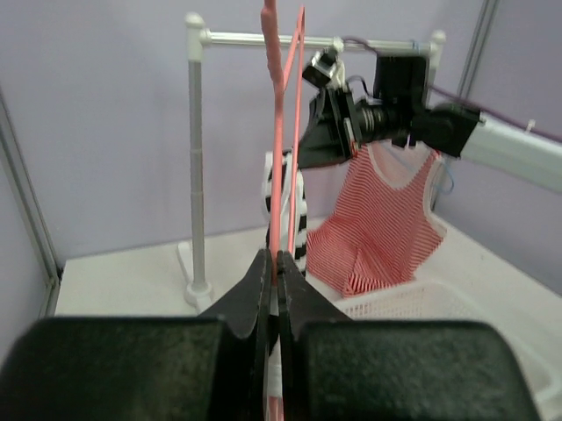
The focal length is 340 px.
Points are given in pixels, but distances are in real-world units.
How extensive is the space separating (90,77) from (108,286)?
0.45m

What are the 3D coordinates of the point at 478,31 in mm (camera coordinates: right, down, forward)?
(562, -525, 971)

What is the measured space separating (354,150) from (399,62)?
13.1cm

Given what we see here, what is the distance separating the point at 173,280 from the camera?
0.80 m

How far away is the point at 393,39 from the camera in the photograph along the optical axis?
0.89 meters

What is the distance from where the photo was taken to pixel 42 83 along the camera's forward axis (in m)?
0.65

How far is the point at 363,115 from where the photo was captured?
0.46m

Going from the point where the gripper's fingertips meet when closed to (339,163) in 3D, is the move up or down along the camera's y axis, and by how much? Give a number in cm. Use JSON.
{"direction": "up", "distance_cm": 8.7}

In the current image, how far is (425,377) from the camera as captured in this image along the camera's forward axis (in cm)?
3.0

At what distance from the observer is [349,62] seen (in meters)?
0.88

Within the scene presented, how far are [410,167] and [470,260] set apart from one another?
1.326 feet

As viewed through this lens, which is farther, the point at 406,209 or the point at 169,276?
the point at 169,276

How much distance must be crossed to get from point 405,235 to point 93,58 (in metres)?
0.73

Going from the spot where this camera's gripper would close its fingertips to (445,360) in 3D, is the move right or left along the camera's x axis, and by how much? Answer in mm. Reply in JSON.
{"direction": "right", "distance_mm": 17}

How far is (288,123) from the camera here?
0.89m

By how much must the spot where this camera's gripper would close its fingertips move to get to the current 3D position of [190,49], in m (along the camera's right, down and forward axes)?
(-0.139, -0.271, 0.371)

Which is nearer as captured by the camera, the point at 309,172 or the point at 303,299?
the point at 303,299

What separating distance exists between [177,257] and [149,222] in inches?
4.63

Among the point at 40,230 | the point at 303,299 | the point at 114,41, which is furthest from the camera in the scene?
the point at 40,230

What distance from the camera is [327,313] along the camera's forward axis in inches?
3.13

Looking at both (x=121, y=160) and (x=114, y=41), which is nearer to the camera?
(x=114, y=41)

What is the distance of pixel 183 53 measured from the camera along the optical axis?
0.72 metres

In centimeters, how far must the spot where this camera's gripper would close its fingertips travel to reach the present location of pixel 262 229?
86.5

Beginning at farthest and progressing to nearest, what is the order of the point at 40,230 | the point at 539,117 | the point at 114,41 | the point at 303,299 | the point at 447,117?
the point at 539,117, the point at 40,230, the point at 114,41, the point at 447,117, the point at 303,299

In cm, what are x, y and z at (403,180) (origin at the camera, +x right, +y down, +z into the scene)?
(25.7, -7.1, 72.5)

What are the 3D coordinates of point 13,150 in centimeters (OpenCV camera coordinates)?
(-53.6, -12.7, 67.5)

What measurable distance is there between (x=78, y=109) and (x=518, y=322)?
1.03 metres
